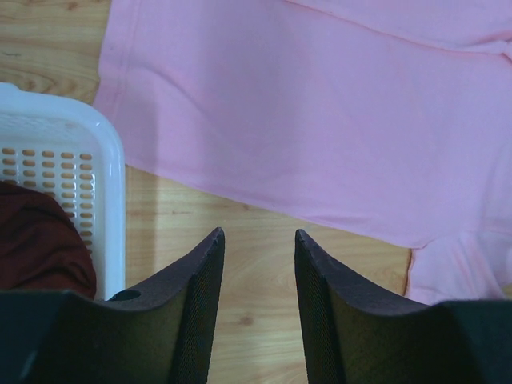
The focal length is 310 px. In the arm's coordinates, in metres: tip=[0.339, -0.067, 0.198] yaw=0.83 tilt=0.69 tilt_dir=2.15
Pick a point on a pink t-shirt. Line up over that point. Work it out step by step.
Pink t-shirt: pixel (356, 116)
Going straight down, the gripper lands at: (224, 179)
Gap right in the image ≈ 0.145 m
Gap up in the image ≈ 0.068 m
Image right, in the arm's axes = (cos(yaw), sin(yaw)) = (cos(0.83), sin(0.83)) = (0.675, 0.738)
Image up, in the arm's axes = (-sin(yaw), cos(yaw)) = (-0.738, 0.675)
Move = gap right × image right + gap up × image up = 0.145 × (0.675, 0.738) + 0.068 × (-0.738, 0.675) = (0.048, 0.153) m
New position = tip + move = (0.339, -0.067) + (0.048, 0.153) = (0.387, 0.086) m
Length of the move = √(0.048² + 0.153²) = 0.160 m
Lined up before moving (within 0.02 m)? 0.160 ≥ 0.02, so no
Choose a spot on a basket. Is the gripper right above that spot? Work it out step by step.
Basket: pixel (61, 150)
Going straight down, the gripper lands at: (224, 179)
Gap right in the image ≈ -0.151 m
Gap up in the image ≈ 0.033 m
Image right, in the arm's axes = (cos(yaw), sin(yaw)) = (cos(0.83), sin(0.83)) = (0.675, 0.738)
Image up, in the arm's axes = (-sin(yaw), cos(yaw)) = (-0.738, 0.675)
Move = gap right × image right + gap up × image up = -0.151 × (0.675, 0.738) + 0.033 × (-0.738, 0.675) = (-0.126, -0.089) m
New position = tip + move = (0.339, -0.067) + (-0.126, -0.089) = (0.213, -0.156) m
Length of the move = √((-0.126)² + (-0.089)²) = 0.154 m
Lined up (within 0.02 m)? 0.154 ≥ 0.02, so no
